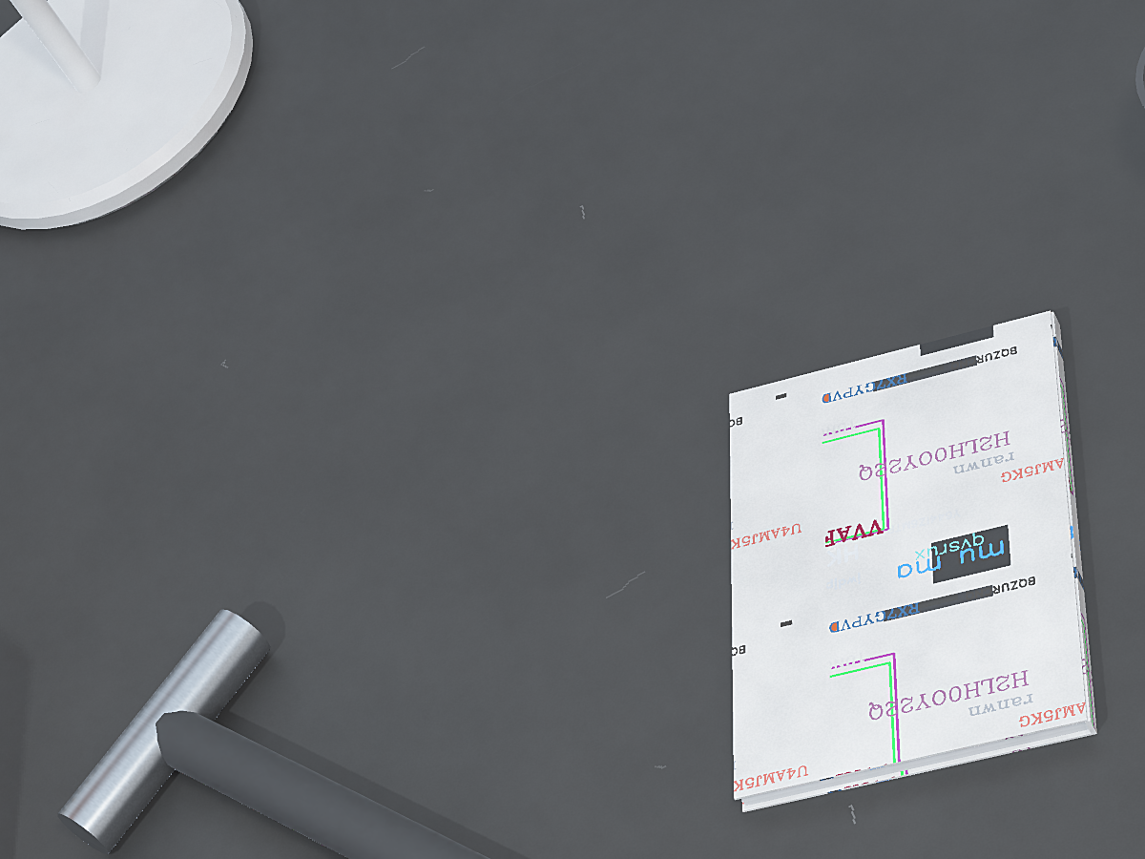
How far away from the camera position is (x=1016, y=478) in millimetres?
1434

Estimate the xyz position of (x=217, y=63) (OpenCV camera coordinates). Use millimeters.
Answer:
(-173, -179, 1789)

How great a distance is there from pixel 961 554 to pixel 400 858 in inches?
9.73

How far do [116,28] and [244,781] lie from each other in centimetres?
50.8

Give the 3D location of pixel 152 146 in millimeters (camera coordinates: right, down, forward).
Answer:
(-203, -136, 1769)

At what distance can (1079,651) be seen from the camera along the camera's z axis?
4.493 ft

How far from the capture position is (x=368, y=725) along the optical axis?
1.503 m

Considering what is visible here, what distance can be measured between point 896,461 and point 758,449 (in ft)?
0.209

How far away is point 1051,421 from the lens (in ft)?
4.741

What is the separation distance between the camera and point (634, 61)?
169.4cm

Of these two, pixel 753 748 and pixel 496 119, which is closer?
pixel 753 748

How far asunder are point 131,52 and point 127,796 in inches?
18.32

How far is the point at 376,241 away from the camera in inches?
66.46

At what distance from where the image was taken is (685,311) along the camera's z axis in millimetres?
1579

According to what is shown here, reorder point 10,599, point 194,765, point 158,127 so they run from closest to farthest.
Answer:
point 194,765 → point 10,599 → point 158,127

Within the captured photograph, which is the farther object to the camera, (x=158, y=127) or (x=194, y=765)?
(x=158, y=127)

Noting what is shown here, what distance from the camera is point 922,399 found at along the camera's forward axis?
1.480m
